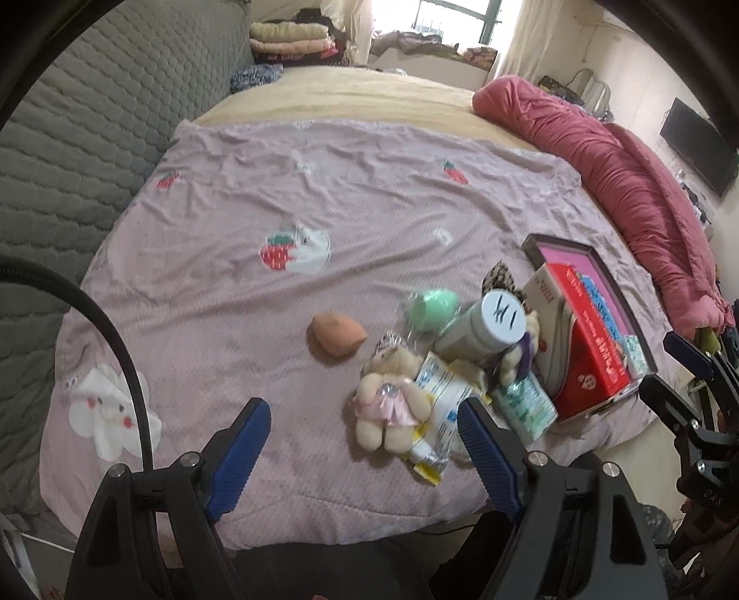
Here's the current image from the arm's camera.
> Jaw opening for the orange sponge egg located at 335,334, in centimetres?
Roughly 4.9 cm.
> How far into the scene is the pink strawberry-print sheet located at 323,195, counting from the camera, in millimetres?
I'd estimate 418 mm.
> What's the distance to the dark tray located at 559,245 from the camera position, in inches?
Close to 17.2 in.
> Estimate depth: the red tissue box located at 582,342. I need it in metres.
Somewhere near 0.239 m.
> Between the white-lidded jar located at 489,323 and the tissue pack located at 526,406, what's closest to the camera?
It's the white-lidded jar.
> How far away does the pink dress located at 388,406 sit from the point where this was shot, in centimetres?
Looks like 22.3 cm.
